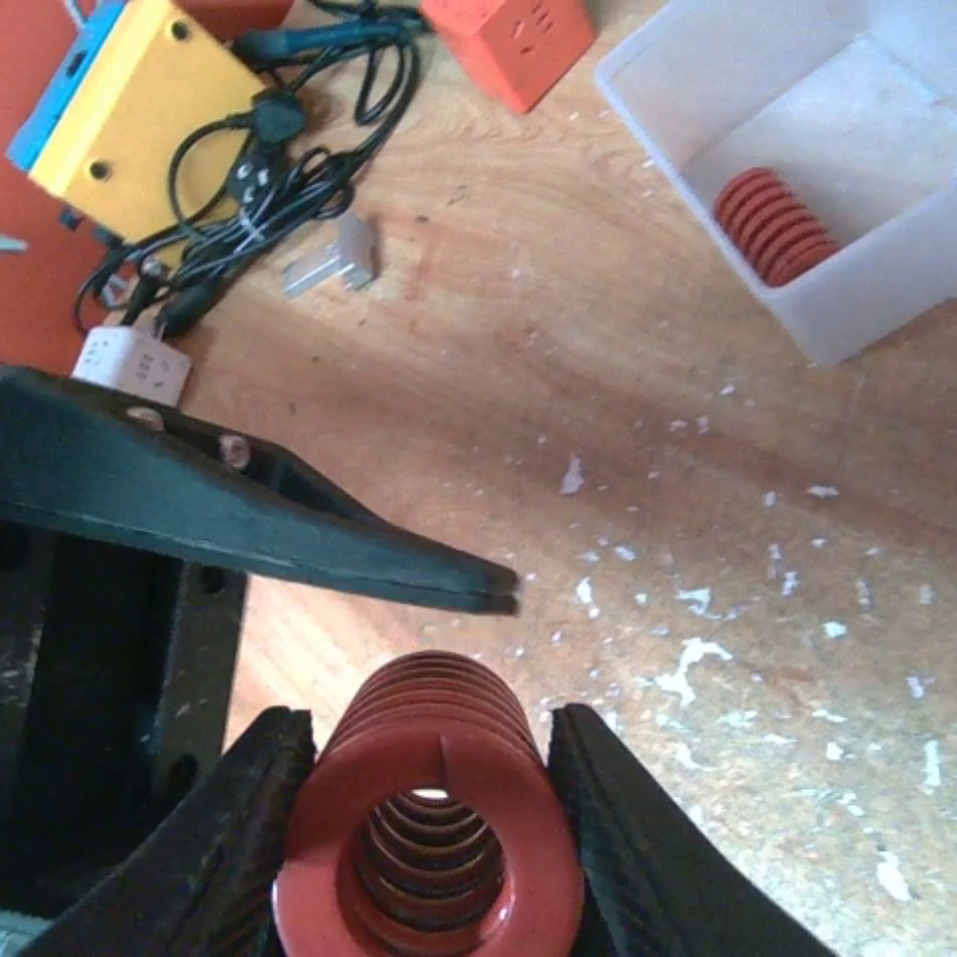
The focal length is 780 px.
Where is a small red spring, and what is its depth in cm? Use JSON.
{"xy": [780, 238], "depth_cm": 28.4}
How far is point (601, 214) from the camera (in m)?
0.379
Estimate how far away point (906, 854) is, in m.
0.229
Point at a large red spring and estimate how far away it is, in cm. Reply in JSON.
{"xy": [429, 846], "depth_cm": 9.4}
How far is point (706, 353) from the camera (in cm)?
32.2
